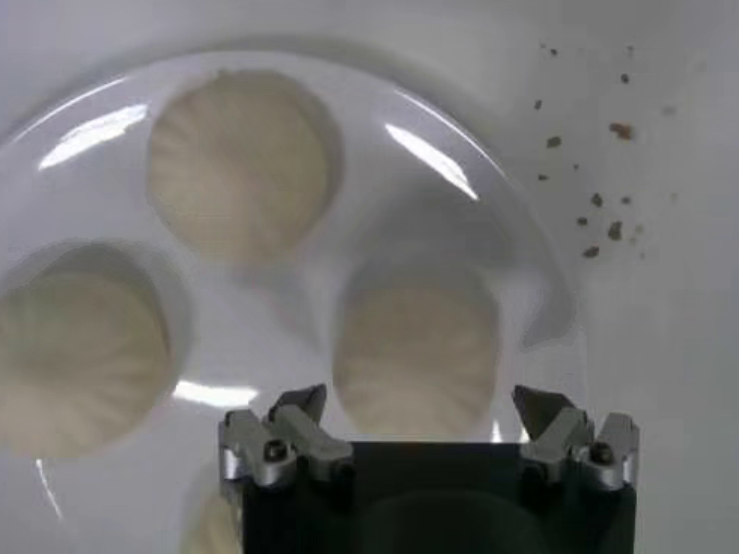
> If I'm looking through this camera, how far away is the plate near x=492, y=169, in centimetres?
approx. 25 cm
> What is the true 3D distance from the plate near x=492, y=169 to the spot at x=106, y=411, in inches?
approx. 9 in
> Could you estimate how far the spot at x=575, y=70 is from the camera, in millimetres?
approx. 262 mm
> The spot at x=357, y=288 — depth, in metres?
approx. 0.26 m
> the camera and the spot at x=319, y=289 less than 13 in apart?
yes
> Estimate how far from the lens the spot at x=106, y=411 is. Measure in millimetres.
approx. 246 mm
